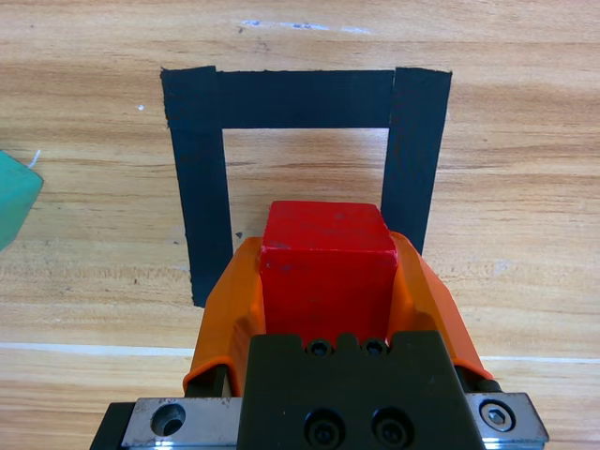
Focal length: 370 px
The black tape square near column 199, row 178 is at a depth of 15 centimetres.
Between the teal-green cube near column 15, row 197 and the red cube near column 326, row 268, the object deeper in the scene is the teal-green cube.
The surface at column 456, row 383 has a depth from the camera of 7 centimetres.
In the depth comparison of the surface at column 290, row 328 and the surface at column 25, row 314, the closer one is the surface at column 290, row 328.
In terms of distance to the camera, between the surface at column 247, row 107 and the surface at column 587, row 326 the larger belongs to the surface at column 587, row 326.
